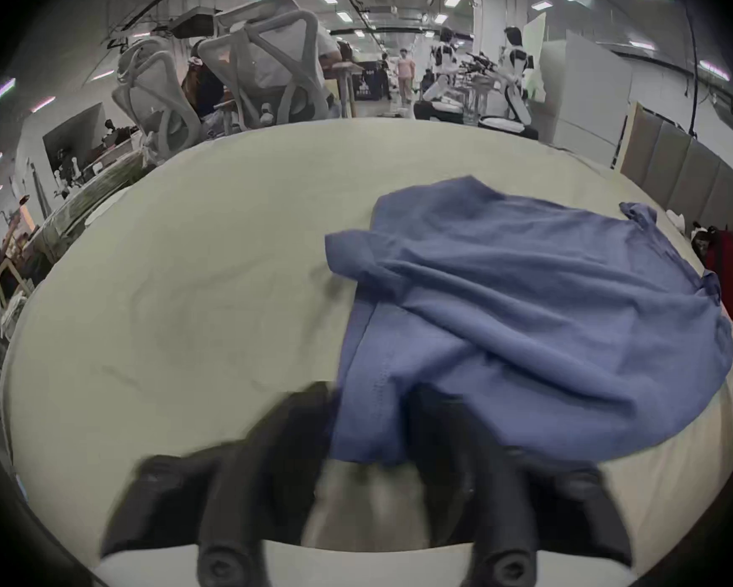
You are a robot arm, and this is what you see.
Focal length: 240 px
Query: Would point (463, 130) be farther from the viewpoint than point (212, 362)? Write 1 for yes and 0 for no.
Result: 1
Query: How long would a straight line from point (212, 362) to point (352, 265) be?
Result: 11.1 cm
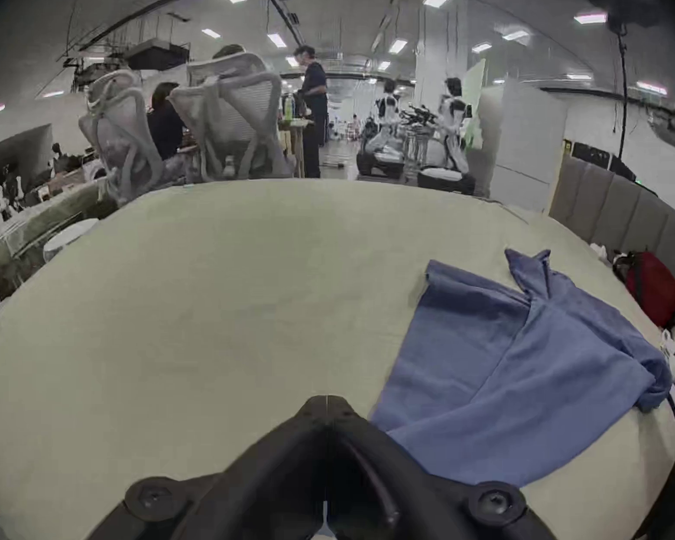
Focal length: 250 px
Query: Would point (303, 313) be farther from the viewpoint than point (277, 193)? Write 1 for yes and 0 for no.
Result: 0
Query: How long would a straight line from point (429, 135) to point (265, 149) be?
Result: 301.8 cm
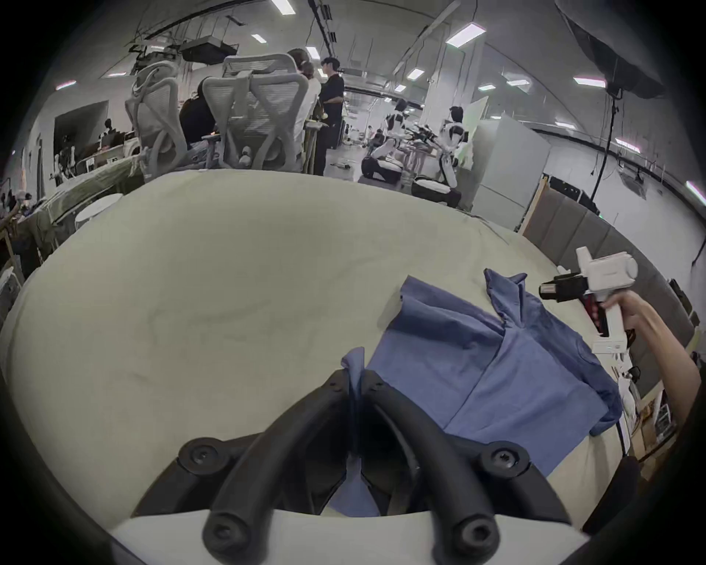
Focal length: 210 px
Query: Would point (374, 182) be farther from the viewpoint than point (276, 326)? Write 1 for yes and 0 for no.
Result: 1
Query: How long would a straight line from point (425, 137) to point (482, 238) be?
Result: 240.2 cm
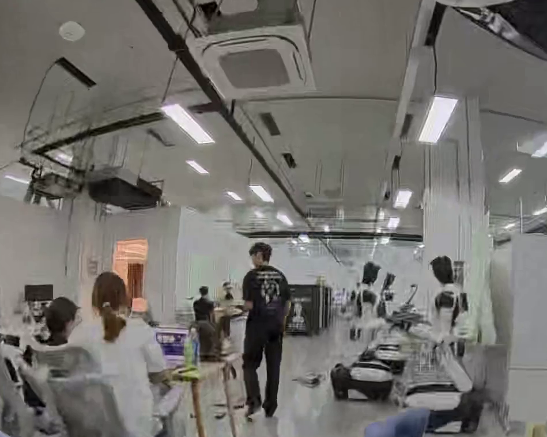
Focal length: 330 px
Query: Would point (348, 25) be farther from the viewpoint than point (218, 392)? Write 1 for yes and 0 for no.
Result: 1
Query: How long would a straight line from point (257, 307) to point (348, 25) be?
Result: 408.6 cm
